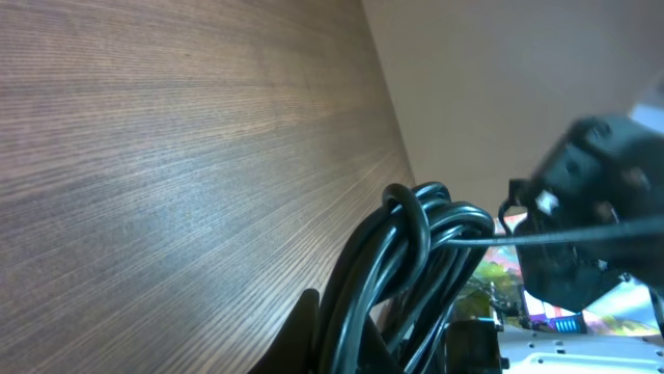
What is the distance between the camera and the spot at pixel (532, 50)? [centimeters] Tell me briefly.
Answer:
Maybe 75.3 centimeters.
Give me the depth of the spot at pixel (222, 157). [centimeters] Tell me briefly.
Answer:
It's about 30.5 centimeters away.
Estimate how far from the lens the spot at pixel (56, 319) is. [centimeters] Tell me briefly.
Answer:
Its depth is about 17.3 centimeters.
